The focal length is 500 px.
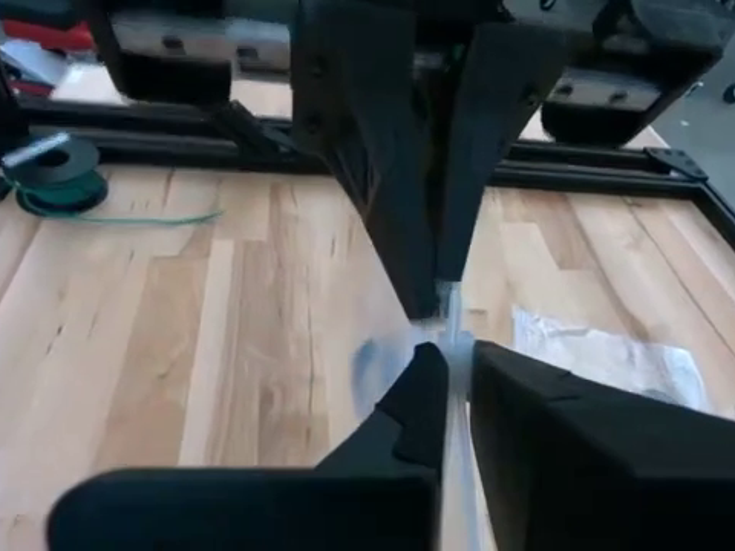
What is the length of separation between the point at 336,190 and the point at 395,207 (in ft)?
1.21

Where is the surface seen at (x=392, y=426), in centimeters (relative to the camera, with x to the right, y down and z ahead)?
(0.4, 2.0, 6.7)

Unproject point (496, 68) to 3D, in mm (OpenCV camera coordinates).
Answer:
(35, -55, 131)

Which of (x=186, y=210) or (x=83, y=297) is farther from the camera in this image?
(x=186, y=210)

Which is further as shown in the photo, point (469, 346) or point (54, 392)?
point (54, 392)

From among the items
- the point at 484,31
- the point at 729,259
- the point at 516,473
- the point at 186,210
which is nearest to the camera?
the point at 516,473

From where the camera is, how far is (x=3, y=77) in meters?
0.42

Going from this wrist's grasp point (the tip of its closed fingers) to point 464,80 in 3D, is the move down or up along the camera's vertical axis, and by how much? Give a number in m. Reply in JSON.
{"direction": "up", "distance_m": 0.071}

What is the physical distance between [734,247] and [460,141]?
0.54 meters

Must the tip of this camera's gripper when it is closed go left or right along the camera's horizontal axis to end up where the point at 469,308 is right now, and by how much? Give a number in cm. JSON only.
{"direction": "right", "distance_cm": 6.6}

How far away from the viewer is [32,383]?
0.32m

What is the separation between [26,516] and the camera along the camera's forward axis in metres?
0.26

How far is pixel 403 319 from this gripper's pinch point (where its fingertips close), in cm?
28.0

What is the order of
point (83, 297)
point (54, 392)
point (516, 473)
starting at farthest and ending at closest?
point (83, 297), point (54, 392), point (516, 473)

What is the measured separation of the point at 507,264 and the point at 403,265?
344 mm

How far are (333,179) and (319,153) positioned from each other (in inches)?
13.31

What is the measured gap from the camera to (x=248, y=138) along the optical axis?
0.47 m

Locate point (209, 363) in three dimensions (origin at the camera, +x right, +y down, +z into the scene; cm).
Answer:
(-10.5, 5.9, 33.9)

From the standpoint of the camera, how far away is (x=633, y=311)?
1.399 feet

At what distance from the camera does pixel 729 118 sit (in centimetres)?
259.5

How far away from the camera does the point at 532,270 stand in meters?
0.45

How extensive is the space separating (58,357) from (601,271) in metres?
0.44

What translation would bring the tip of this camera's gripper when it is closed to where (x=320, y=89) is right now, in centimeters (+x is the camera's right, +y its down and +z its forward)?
(-3.1, -7.1, 3.3)

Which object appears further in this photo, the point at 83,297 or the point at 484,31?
the point at 83,297

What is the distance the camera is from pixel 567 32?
5.75 inches

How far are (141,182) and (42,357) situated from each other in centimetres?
18.8

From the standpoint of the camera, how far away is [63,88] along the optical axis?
54.5 centimetres
